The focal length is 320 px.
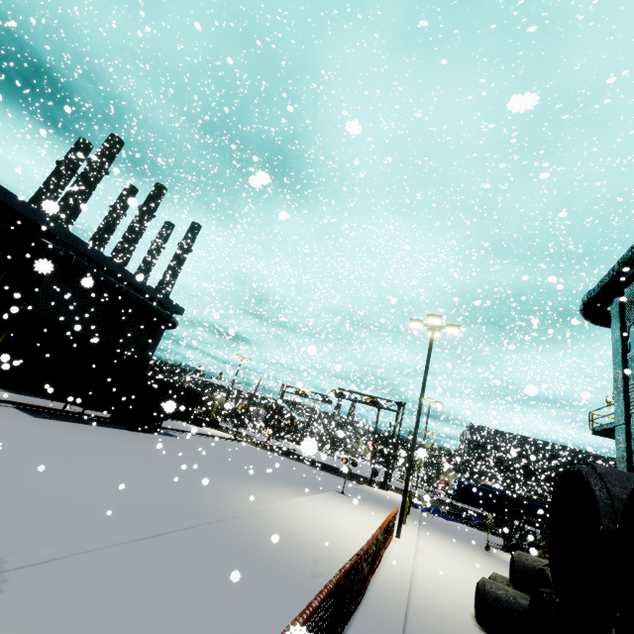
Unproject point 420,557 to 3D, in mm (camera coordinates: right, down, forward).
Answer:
(3929, 9117, 12031)

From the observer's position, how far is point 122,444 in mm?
16094

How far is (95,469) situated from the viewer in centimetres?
1080

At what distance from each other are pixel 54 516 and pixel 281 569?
499 cm

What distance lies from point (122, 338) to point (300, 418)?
5443 cm

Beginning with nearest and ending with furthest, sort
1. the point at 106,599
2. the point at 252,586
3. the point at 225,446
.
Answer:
the point at 106,599 < the point at 252,586 < the point at 225,446

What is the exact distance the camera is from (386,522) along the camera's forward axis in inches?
390

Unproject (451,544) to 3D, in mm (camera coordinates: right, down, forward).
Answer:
(6868, 11632, 16219)

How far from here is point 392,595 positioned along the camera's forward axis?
7.41m

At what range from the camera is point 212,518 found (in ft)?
28.3

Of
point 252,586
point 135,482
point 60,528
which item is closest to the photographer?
point 252,586

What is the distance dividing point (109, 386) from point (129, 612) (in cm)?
1812

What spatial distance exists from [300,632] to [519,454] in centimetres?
7885

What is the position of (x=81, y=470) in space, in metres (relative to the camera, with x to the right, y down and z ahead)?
(-7.62, 4.96, 10.27)

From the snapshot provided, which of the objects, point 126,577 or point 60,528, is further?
point 60,528

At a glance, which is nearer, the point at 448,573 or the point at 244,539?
the point at 244,539

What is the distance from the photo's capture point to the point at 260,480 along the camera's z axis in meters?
17.8

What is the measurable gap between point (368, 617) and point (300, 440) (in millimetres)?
75261

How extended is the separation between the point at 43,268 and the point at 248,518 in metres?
9.45

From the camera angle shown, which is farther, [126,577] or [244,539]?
[244,539]

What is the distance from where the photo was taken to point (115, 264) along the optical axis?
24.7 m

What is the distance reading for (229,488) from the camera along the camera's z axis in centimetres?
1384

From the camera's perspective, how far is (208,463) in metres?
18.3
